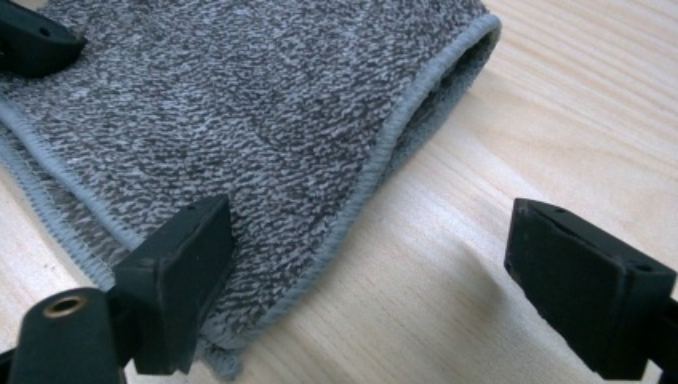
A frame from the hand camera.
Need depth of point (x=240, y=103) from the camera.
97 millimeters

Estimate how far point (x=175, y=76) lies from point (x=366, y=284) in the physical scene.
85 millimeters

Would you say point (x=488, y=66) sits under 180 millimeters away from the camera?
yes

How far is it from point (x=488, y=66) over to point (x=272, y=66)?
94 millimeters

